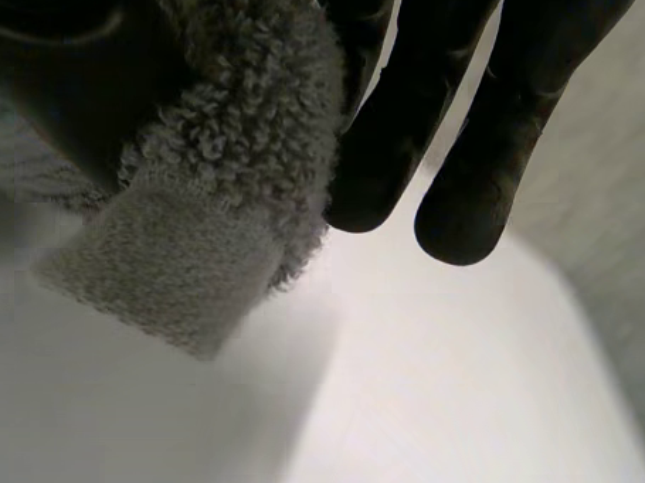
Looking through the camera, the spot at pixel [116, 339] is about 0.165 meters away.
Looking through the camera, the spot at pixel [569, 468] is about 0.303 meters away.
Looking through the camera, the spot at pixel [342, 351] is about 0.241 meters away.
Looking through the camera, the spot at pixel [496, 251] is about 0.569 meters away.
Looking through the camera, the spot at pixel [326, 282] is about 0.279 meters away.
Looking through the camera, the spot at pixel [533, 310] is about 0.490 meters away.
